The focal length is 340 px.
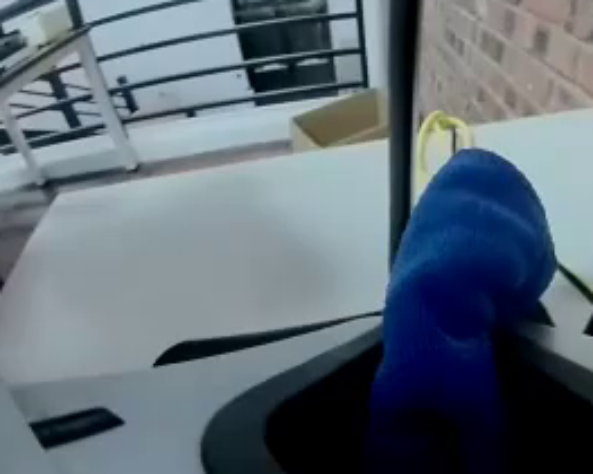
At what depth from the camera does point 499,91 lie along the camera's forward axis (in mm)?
509

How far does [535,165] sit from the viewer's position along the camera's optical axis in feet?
0.76

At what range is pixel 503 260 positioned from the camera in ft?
0.28

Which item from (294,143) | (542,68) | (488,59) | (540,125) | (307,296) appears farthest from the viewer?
(294,143)

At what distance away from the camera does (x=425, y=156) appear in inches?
11.01

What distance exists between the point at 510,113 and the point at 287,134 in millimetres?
1406

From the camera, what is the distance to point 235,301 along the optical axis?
9.41 inches

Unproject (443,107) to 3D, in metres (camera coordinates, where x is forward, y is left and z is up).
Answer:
(0.928, -0.433, 0.395)

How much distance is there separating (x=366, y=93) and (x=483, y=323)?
146.8 centimetres

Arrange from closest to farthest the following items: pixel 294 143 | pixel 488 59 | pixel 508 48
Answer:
pixel 508 48, pixel 488 59, pixel 294 143

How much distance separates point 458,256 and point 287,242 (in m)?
0.18

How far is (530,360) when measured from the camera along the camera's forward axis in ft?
0.23

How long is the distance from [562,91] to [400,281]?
42.8 centimetres

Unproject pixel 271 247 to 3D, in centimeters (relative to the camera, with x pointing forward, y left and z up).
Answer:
(26.0, 1.7, -0.7)

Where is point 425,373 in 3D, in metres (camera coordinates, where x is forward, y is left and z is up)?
(0.079, -0.028, -0.034)

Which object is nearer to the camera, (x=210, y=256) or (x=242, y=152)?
(x=210, y=256)

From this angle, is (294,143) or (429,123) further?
(294,143)

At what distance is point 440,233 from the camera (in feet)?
0.30

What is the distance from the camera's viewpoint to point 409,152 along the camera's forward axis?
0.338 ft

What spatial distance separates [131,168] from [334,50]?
1.27 m

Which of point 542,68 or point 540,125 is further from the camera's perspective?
point 542,68

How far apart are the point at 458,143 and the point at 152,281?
0.27 m

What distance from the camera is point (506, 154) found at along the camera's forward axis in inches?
9.87
